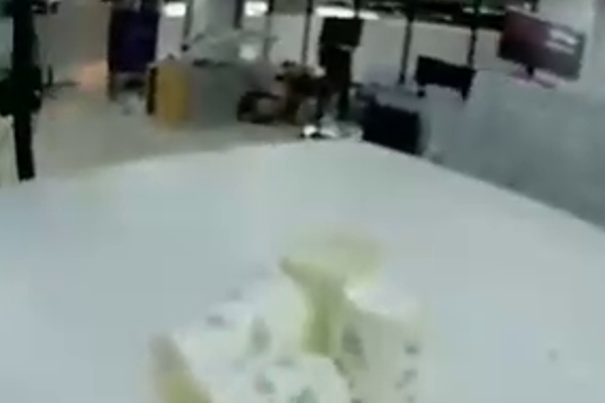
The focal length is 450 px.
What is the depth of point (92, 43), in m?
5.521
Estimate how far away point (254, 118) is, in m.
5.623
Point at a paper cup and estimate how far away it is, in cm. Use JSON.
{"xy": [375, 344], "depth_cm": 23.2}
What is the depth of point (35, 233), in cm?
45.4
